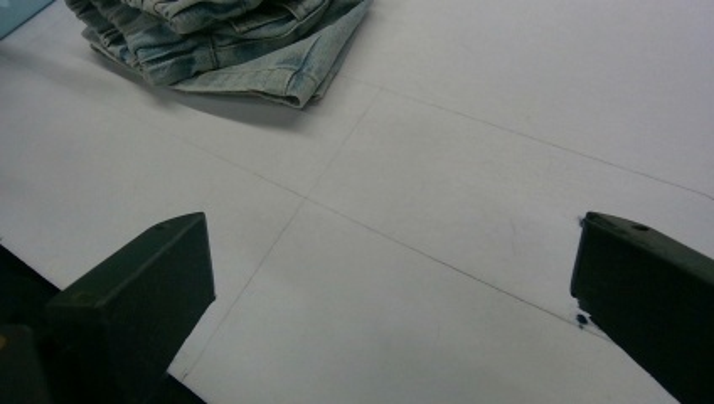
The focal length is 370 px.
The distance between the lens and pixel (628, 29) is 24.4 centimetres.
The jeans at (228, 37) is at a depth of 24.8 centimetres.
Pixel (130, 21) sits 24.4 centimetres from the camera.
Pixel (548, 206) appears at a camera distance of 19.1 centimetres.
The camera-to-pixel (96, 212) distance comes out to 22.1 centimetres.
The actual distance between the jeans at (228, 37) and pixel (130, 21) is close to 6.5 centimetres.
